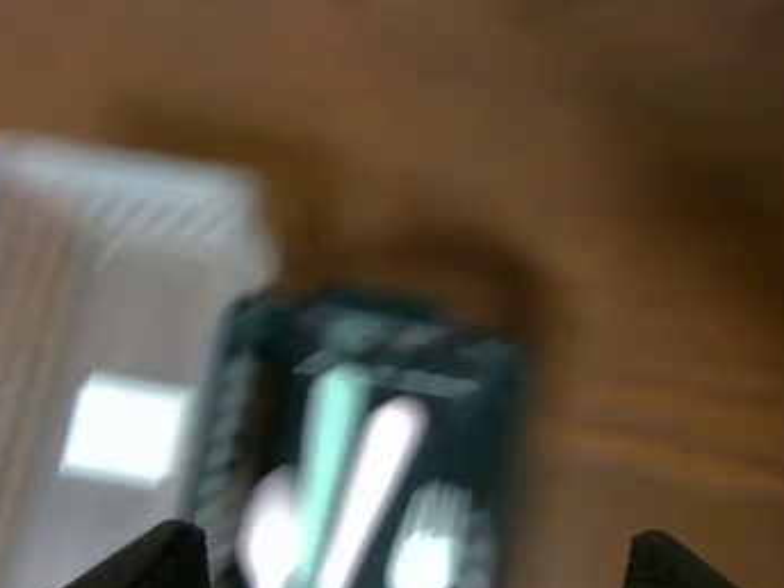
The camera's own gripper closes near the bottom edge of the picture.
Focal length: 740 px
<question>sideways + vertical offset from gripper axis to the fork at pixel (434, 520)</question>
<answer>Right 1.0 centimetres; down 16.5 centimetres</answer>
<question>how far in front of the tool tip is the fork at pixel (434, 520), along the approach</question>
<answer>20.8 centimetres</answer>
